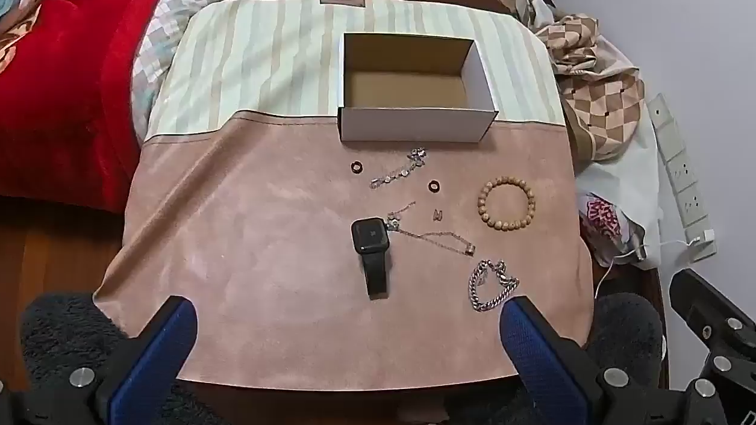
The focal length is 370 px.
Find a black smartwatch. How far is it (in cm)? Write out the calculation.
Pixel: (371, 242)
Opposite edges: (366, 219), (381, 294)
Size in the image = √((381 − 366)² + (294 − 219)²) = 76 px
Physical size ≈ 7.7 cm
Distance = focal length × physical size ÷ size in the image = 370 × 7.7 ÷ 76 = 37.5 cm
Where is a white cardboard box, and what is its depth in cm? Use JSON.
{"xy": [405, 87], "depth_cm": 48.0}
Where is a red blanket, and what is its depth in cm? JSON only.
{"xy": [34, 120], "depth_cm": 44.8}
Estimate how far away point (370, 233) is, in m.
0.355
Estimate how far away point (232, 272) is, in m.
0.381
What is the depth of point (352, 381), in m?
0.338
